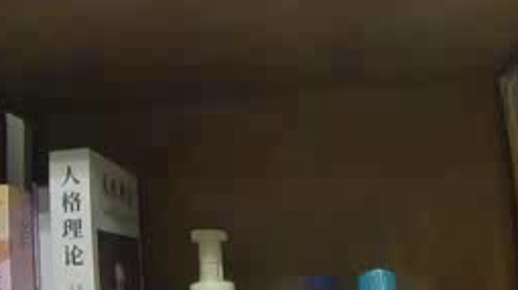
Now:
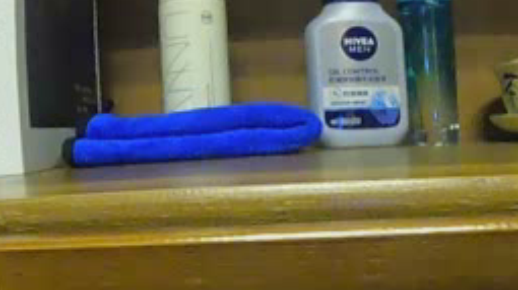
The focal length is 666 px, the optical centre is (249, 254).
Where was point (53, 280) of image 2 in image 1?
out of view
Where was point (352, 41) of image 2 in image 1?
out of view
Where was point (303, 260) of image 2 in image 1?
out of view
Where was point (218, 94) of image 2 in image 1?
out of view
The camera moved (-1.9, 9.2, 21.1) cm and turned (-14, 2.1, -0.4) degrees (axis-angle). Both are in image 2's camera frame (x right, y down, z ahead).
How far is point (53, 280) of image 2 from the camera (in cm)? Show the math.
Match in image 1: out of view, so can't triangulate
Depth by eye ≈ 16.4 cm
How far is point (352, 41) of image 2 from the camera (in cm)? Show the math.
Match in image 1: out of view, so can't triangulate
Depth by eye ≈ 38.5 cm
